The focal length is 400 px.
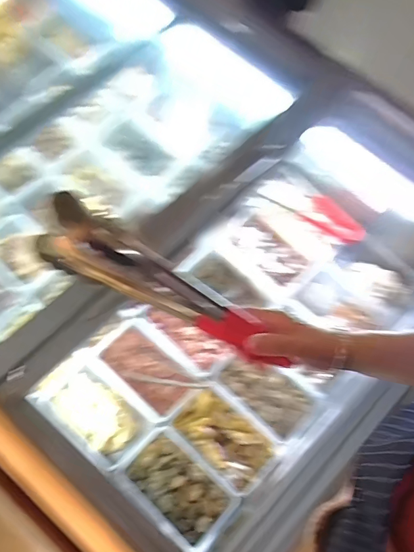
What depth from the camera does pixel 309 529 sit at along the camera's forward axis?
42.3 cm

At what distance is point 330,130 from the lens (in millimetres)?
874

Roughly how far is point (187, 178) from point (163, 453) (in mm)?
618

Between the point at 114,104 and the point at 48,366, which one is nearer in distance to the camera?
the point at 48,366

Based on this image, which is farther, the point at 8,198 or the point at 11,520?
the point at 8,198

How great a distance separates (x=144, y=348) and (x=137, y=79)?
2.089 feet

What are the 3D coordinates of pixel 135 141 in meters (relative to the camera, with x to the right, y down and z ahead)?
(-0.187, -0.306, 1.059)

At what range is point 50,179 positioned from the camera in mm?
917

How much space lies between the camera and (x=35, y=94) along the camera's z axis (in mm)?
1041

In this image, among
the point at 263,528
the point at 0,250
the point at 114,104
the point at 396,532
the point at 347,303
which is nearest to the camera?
the point at 396,532

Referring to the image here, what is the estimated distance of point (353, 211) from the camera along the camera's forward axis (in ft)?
3.00

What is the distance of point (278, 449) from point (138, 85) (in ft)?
2.87

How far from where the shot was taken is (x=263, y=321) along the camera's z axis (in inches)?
16.45

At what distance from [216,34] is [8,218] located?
53.8cm

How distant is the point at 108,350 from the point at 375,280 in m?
0.58

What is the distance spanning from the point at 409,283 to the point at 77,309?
0.70 m

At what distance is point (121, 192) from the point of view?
37.94 inches

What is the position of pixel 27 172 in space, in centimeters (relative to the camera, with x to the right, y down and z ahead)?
(-41.5, -22.3, 93.7)

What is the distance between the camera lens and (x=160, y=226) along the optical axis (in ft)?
2.97

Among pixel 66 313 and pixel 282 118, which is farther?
pixel 282 118

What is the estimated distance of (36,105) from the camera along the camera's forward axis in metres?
1.03

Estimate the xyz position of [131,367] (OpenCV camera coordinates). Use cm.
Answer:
(-15.1, 18.5, 75.0)

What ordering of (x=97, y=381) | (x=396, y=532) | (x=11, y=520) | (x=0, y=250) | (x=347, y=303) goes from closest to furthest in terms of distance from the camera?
1. (x=396, y=532)
2. (x=11, y=520)
3. (x=97, y=381)
4. (x=0, y=250)
5. (x=347, y=303)
